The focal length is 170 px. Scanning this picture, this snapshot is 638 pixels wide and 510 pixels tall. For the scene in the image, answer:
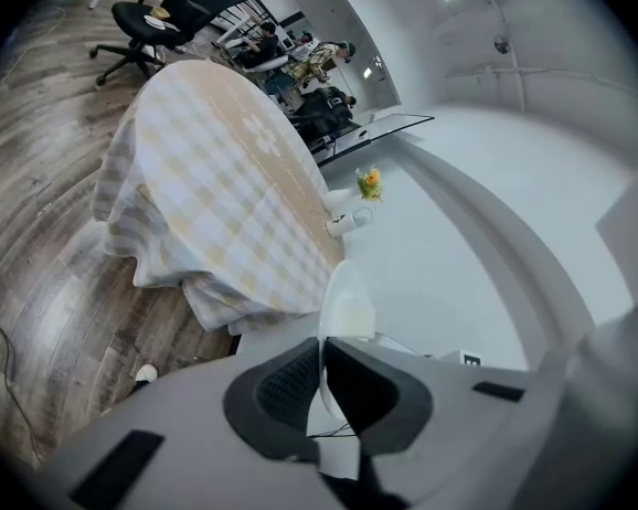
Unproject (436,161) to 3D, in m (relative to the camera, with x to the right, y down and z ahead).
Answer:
(0.756, -0.599, 0.853)

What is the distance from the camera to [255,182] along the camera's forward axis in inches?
14.86

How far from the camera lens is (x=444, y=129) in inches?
41.45

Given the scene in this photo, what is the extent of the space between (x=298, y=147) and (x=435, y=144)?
3.314 ft

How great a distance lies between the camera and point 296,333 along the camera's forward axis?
71.3 cm

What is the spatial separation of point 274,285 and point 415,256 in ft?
2.059

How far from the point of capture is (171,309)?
2.090ft

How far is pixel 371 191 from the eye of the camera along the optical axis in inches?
28.82

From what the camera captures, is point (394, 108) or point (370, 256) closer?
point (370, 256)

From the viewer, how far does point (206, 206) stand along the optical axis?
240mm

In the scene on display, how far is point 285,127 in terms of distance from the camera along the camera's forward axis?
27.22 inches

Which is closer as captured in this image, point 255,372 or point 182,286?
point 255,372

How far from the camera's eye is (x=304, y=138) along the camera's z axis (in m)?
1.629

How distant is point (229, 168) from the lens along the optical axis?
304 millimetres

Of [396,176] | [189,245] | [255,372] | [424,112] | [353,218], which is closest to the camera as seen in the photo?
[255,372]

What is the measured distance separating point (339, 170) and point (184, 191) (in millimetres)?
2054

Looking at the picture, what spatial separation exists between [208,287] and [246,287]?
0.232ft

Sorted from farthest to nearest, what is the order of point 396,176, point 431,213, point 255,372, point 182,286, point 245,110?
1. point 396,176
2. point 431,213
3. point 245,110
4. point 182,286
5. point 255,372

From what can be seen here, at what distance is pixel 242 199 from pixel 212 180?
0.073 metres

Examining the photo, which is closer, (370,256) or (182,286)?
(182,286)

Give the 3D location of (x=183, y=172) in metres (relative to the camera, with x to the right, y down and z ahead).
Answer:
(-0.218, -0.132, 0.208)

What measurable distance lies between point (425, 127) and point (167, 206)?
209.4cm

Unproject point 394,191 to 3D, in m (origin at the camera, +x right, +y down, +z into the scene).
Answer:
(0.537, -0.451, 1.079)
